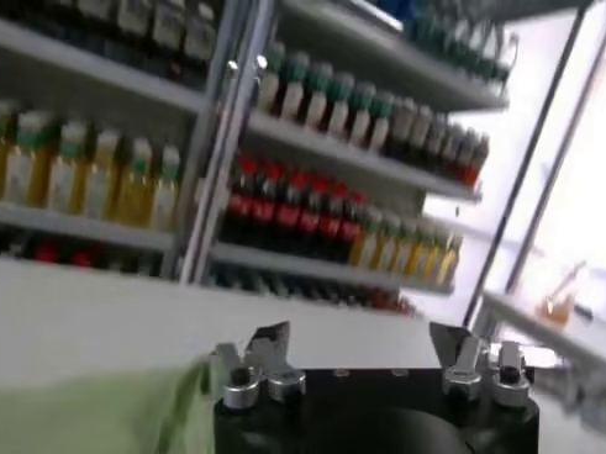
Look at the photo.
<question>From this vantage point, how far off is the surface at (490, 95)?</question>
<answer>The depth is 1.37 meters.</answer>
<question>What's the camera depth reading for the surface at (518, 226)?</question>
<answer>Around 2.34 meters.</answer>
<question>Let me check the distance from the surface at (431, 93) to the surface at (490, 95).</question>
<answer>Somewhere around 0.21 meters.</answer>
